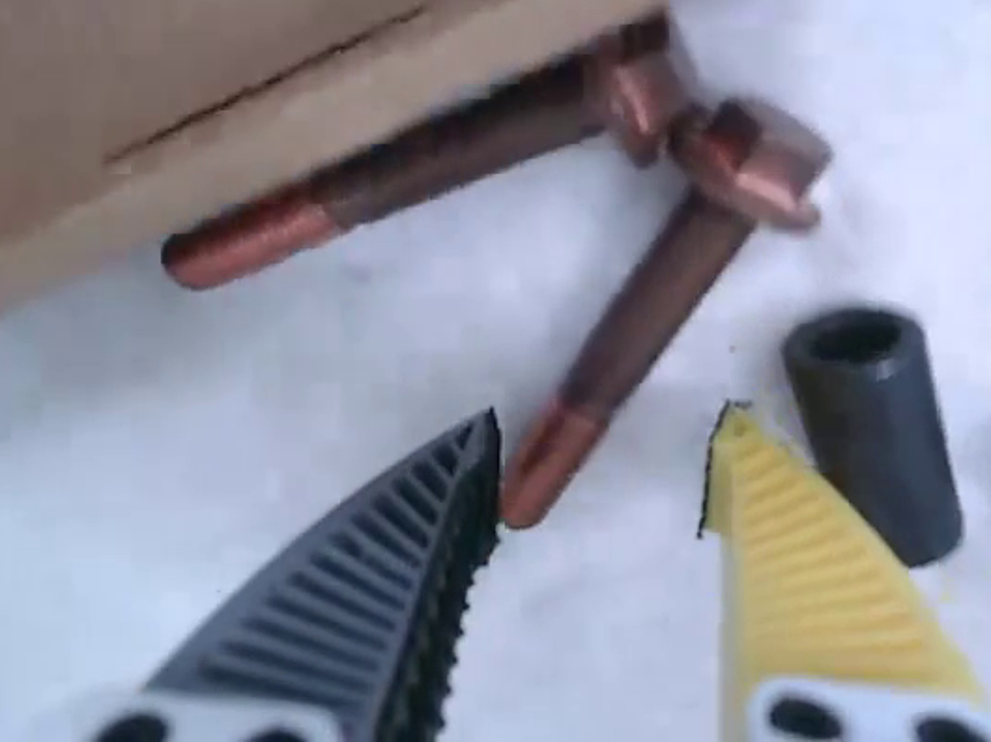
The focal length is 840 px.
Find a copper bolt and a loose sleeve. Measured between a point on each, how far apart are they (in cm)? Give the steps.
Copper bolt: at (653, 303), depth ≈ 12.1 cm
Loose sleeve: at (872, 430), depth ≈ 12.2 cm
Gap in the image plane ≈ 3.7 cm
Depth gap = 12.2 - 12.1 = 0.1 cm
Straight-line distance = sqrt(gap in the image plane^2 + depth gap^2) = sqrt(3.7^2 + 0.1^2) = 3.7 cm
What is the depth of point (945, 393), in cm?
13.4
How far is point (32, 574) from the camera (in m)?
0.16
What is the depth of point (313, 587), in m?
0.09
